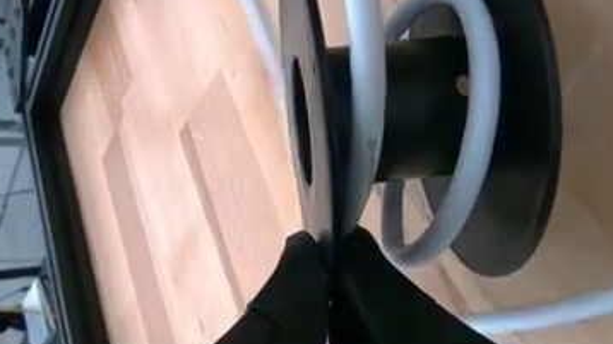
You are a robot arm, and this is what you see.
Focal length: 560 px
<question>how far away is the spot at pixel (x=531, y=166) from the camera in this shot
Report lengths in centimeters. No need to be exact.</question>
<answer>About 10 cm.</answer>
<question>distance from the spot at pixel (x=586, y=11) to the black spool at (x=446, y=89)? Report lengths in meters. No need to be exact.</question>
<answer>About 0.03 m.</answer>
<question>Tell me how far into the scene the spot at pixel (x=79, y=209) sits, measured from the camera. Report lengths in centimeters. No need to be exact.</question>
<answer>About 35 cm.</answer>
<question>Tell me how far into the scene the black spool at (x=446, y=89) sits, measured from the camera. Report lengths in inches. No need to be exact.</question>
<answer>About 4 in.</answer>
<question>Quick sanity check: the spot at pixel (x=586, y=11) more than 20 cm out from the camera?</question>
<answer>No.</answer>
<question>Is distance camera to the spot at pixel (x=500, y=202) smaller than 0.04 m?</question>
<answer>No.</answer>
